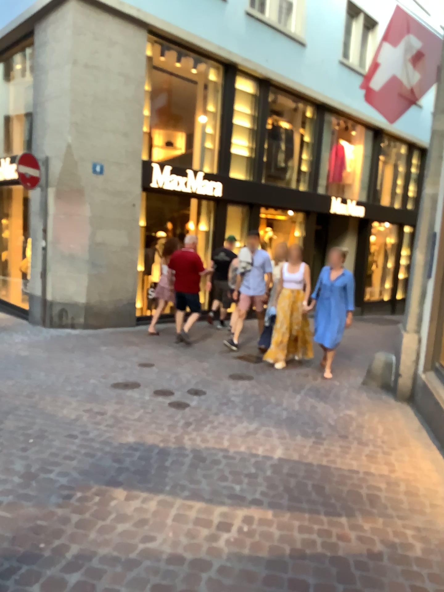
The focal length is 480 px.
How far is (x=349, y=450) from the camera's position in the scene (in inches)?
136

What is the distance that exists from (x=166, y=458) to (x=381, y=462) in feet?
4.77

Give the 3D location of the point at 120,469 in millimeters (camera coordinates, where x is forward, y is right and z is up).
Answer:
(2896, -604, -1077)

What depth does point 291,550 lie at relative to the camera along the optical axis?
2.19 metres

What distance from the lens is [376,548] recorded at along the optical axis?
7.40 feet

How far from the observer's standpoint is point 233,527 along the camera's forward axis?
236cm

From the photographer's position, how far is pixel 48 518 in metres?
2.31

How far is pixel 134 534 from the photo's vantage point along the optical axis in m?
2.23

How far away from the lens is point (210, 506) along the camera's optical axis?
2.54 meters

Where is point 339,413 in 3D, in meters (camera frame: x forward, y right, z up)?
(4.32, 1.06, -1.11)

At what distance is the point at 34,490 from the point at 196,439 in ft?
4.02

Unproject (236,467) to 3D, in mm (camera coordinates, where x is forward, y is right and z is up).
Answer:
(3051, 93, -1120)

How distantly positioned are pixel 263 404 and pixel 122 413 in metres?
1.32

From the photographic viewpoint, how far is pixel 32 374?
4.80 meters

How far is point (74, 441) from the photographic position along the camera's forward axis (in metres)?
3.24
